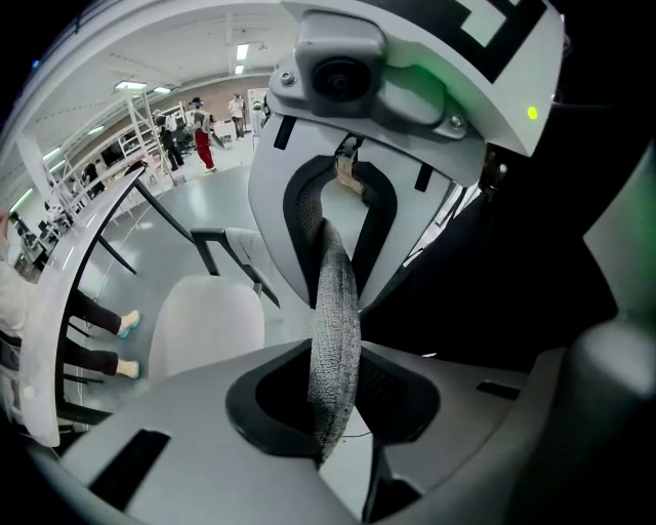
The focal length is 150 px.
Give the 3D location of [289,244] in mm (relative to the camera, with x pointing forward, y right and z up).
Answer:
(106, -27, 14)

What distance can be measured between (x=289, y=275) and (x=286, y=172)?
2.80 inches

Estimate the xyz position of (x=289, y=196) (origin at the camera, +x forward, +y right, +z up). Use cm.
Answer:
(9.7, -2.5, 4.6)

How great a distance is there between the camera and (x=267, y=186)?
9.5 cm

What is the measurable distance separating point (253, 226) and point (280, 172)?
4.856 feet

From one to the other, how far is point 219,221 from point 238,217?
0.20 metres

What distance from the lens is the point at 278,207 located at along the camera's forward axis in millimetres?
99

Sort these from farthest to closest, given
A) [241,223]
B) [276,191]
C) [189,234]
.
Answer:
[241,223]
[189,234]
[276,191]

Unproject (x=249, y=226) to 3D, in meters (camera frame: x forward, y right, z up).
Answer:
(1.370, -0.746, 0.368)

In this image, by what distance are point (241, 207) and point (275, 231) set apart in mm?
1793

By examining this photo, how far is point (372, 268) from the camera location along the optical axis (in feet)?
0.35

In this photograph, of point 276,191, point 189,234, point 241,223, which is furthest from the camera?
point 241,223

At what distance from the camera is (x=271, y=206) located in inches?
3.90

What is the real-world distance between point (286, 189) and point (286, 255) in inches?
1.81

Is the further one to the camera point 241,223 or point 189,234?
point 241,223

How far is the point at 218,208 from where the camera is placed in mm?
1497

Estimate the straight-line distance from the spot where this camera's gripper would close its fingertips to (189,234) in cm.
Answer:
136.9

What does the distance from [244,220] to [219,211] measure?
40.2cm

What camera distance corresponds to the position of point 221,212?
1.46 metres

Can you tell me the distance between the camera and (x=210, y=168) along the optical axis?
253.1cm

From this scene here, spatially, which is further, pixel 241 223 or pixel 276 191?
pixel 241 223

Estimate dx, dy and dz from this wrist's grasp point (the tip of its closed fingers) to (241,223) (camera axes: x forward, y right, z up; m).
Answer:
(1.276, -0.857, 0.463)

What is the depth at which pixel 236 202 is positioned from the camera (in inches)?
62.22

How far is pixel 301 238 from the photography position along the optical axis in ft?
0.35
